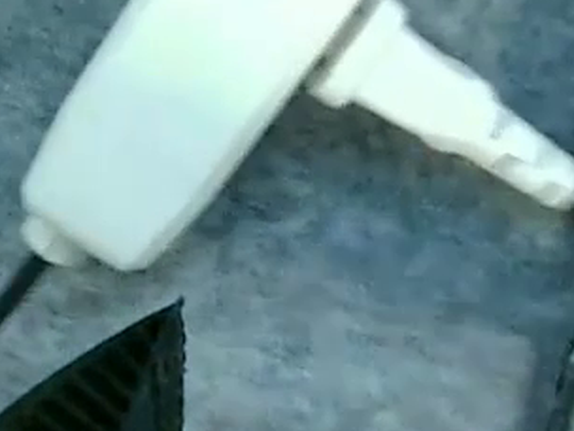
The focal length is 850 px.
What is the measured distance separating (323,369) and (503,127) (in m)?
0.05

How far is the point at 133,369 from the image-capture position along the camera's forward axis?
0.12 metres

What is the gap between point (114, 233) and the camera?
0.347 feet

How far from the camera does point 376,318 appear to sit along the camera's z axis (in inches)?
5.37

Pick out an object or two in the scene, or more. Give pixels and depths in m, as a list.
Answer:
- white socket block (185,65): 0.097 m

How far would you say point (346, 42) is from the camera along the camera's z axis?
100mm

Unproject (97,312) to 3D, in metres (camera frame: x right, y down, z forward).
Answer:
(-0.032, 0.016, 0.140)

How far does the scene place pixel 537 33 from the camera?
0.12m

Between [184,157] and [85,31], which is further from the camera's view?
[85,31]

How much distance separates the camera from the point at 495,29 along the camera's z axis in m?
0.12

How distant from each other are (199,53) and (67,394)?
4.6 cm

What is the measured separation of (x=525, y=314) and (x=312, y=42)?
0.06 meters

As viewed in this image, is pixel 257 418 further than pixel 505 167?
Yes

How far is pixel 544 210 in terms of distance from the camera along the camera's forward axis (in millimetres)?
130

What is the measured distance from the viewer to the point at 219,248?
0.444 feet

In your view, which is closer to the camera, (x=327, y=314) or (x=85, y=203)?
(x=85, y=203)

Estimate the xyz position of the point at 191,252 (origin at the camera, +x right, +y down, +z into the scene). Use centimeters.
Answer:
(-1.5, 0.6, 13.6)

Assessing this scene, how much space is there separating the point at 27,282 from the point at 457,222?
68mm
